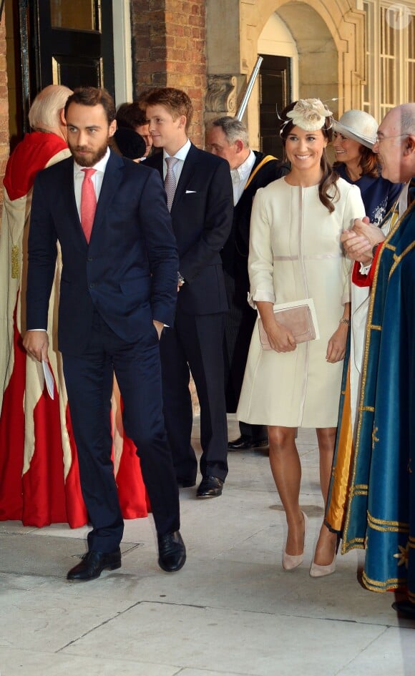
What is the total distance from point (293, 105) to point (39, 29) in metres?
5.15

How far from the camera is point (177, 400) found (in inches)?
450

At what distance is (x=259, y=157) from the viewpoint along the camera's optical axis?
12711 millimetres

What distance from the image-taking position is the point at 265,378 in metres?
8.58

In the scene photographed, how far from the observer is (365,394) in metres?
7.54

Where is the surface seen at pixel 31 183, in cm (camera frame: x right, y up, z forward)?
(-80, 70, 1010)

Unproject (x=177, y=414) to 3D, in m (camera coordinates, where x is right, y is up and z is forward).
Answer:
(-0.15, -0.39, 11.45)

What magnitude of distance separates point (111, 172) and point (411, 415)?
1857 mm

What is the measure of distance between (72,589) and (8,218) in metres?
2.65

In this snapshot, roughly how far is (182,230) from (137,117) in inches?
28.6

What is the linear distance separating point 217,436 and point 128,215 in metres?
3.17

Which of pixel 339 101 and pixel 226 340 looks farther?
pixel 339 101

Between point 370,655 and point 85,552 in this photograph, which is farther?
point 85,552

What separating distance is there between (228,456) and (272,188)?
15.2 ft

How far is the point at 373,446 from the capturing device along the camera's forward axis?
735 cm

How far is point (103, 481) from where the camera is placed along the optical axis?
338 inches

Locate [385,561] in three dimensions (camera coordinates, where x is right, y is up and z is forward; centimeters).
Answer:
(58, -73, 729)

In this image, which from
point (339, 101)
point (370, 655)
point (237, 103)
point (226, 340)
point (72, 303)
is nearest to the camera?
point (370, 655)

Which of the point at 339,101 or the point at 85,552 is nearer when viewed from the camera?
the point at 85,552

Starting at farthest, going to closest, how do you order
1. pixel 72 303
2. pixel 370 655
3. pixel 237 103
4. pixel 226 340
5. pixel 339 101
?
pixel 339 101 → pixel 237 103 → pixel 226 340 → pixel 72 303 → pixel 370 655

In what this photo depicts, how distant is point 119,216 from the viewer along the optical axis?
327 inches

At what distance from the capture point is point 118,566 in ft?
28.8

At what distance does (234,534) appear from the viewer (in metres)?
9.74
